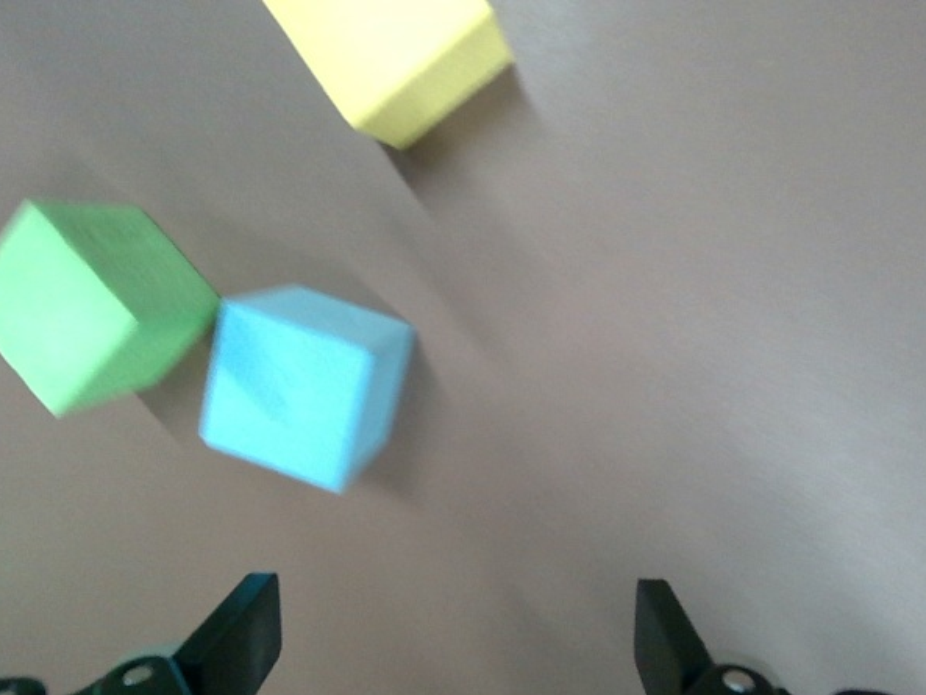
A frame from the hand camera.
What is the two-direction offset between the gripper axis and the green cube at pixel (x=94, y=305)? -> Left 14.5 cm, up 8.5 cm.
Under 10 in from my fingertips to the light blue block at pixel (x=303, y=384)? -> Yes.
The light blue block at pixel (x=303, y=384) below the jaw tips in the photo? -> No.
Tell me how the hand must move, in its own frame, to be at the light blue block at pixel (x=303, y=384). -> Left 6.2 cm, up 5.5 cm, forward 6.7 cm.
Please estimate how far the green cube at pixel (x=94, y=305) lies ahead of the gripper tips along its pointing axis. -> 7.5 cm.
